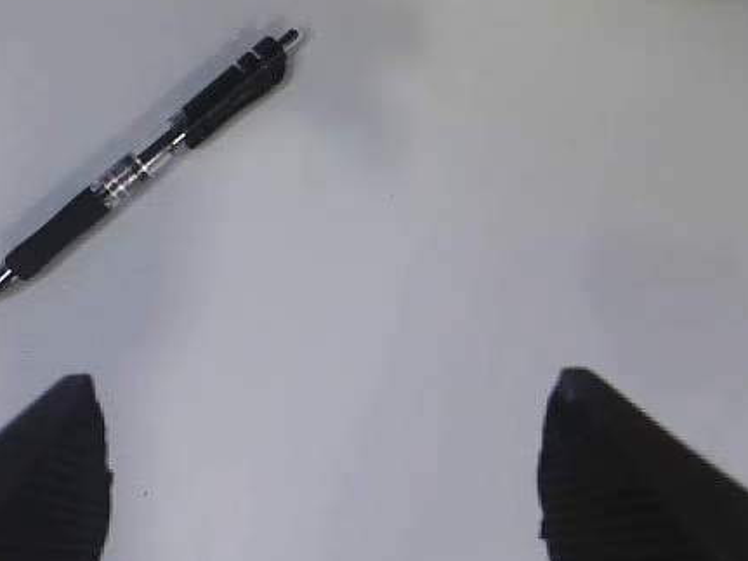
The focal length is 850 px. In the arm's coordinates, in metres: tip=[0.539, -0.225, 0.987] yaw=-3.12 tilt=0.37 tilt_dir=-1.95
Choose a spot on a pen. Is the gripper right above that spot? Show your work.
Pen: at (137, 165)
Spot straight below the gripper: (231, 242)
Error right in the image ≈ -0.033 m
Error up in the image ≈ 0.029 m
Image right, in the arm's axes = (cos(yaw), sin(yaw)) = (cos(-3.12), sin(-3.12)) = (-1.000, -0.022)
Image up, in the arm's axes = (-sin(yaw), cos(yaw)) = (0.022, -1.000)
Move = error right × image right + error up × image up = -0.033 × (-1.000, -0.022) + 0.029 × (0.022, -1.000) = (0.034, -0.028) m
Goal = tip + move = (0.539, -0.225) + (0.034, -0.028) = (0.573, -0.253) m
Distance to move = √(0.034² + (-0.028)²) = 0.044 m
Lined up (within 0.02 m)? 0.044 ≥ 0.02, so no
